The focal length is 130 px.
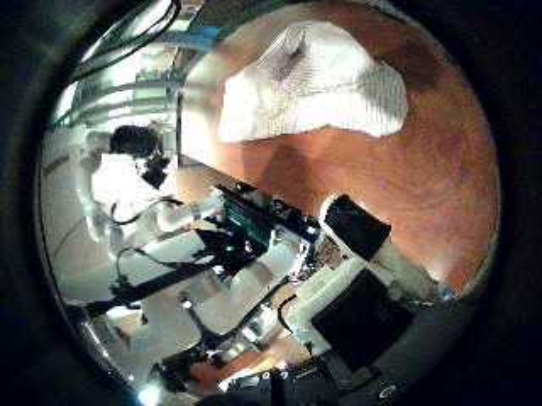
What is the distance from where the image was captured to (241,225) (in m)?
0.59

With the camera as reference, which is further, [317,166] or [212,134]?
[212,134]

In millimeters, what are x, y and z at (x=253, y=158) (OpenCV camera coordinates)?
(-38, -119, 353)

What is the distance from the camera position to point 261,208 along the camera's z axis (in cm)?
50.9

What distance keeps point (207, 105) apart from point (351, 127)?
0.58m

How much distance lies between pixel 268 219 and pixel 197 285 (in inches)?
11.95

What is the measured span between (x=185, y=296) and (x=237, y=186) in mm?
491

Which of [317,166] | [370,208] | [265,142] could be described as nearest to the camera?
[370,208]

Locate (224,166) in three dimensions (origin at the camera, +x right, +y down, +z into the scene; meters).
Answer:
(-0.160, -0.127, 0.465)

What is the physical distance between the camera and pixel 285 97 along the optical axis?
0.22m

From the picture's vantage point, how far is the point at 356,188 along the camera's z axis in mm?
198

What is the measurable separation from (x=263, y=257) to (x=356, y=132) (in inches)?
14.72

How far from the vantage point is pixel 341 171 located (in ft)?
0.69

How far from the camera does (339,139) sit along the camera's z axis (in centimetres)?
19.5

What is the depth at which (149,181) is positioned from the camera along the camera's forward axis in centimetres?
31.0

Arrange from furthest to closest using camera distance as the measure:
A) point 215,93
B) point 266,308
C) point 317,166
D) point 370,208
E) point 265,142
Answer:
point 266,308, point 215,93, point 265,142, point 317,166, point 370,208

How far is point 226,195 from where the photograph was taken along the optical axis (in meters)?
0.61

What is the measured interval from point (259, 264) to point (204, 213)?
0.41m

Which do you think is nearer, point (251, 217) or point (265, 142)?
point (265, 142)

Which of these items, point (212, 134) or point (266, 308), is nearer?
point (212, 134)

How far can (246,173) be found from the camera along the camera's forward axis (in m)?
0.39

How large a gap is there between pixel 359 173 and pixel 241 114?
33.2cm

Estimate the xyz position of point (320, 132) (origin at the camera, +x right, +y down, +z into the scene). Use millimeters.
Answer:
(103, -127, 214)
